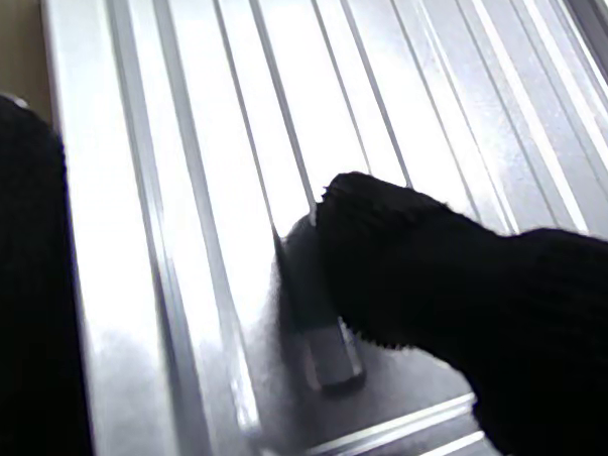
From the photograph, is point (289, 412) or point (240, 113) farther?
point (240, 113)

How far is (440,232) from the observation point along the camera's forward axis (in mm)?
85

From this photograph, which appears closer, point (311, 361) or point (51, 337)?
point (51, 337)

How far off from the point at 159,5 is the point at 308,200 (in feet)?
0.178

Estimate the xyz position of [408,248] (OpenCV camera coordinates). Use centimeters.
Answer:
(1.7, 0.3, 8.6)

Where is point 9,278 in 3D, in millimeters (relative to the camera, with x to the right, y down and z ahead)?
(-39, 7, 82)

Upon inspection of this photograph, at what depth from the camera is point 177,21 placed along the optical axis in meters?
0.126

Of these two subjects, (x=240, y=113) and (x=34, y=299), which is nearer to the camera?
(x=34, y=299)

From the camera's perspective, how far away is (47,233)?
8.4 centimetres

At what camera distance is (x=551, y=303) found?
0.210 feet

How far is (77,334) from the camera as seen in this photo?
8.4cm

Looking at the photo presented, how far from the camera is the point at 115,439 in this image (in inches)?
3.16

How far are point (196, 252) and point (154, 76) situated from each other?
0.039 m

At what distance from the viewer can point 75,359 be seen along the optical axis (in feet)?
0.274

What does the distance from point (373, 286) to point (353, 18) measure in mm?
89

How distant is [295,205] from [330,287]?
0.020 metres

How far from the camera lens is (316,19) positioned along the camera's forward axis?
14.4cm

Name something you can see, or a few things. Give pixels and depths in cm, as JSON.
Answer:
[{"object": "tray", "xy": [361, 25], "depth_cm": 15.0}]
